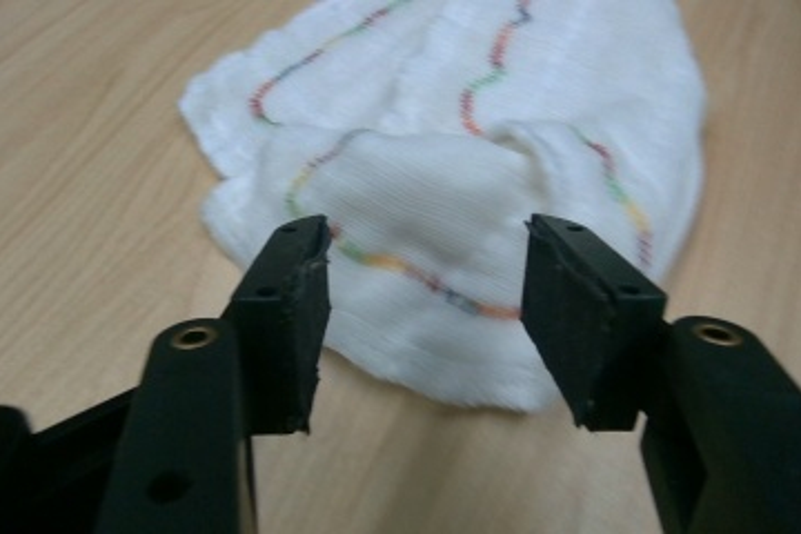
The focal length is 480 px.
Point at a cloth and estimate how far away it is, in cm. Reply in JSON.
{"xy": [423, 119], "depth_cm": 18.3}
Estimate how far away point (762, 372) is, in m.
0.06
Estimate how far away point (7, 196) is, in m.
0.18
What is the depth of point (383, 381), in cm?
14.2
